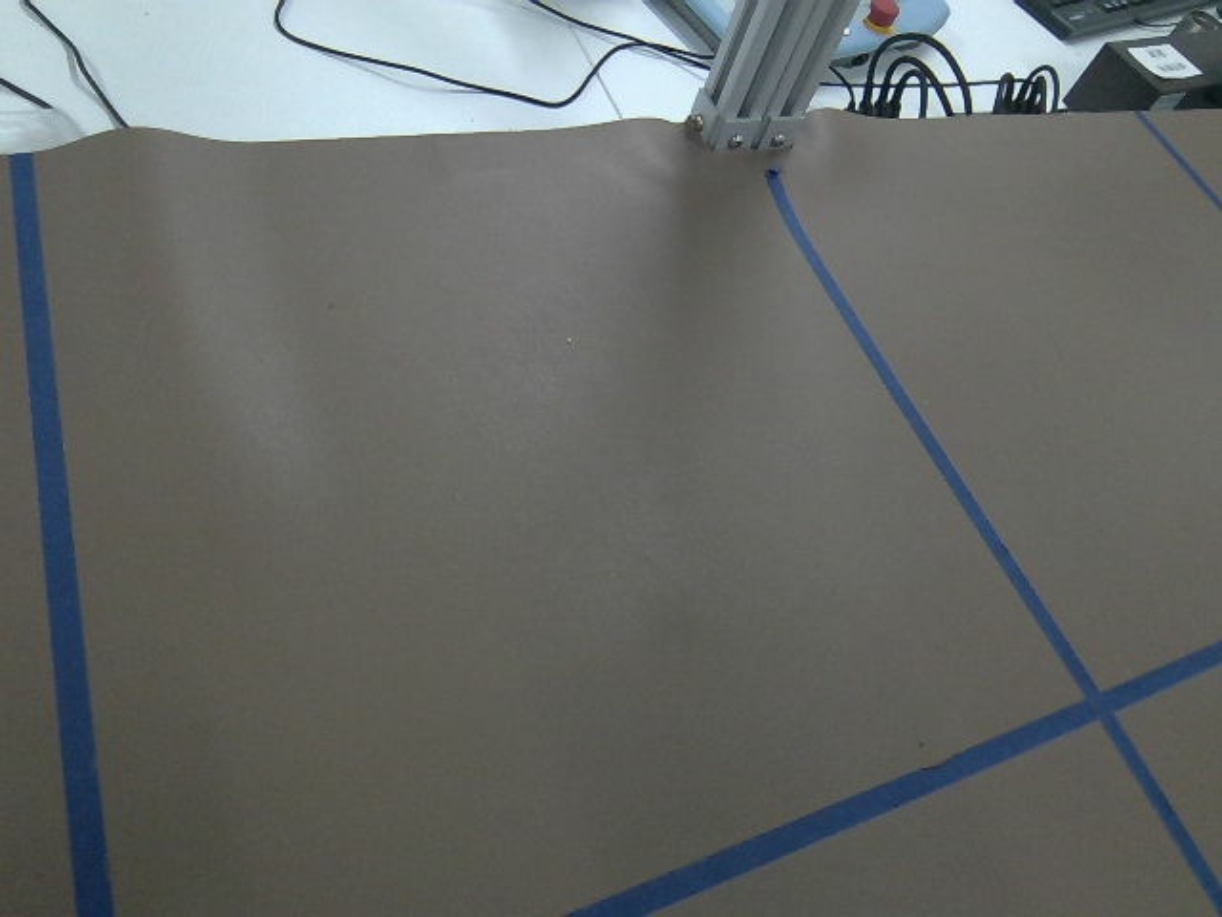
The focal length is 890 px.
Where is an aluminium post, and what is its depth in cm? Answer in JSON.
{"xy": [755, 75], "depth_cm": 51.0}
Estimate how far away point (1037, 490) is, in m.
0.469
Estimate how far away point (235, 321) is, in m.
0.399
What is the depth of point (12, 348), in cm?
36.5
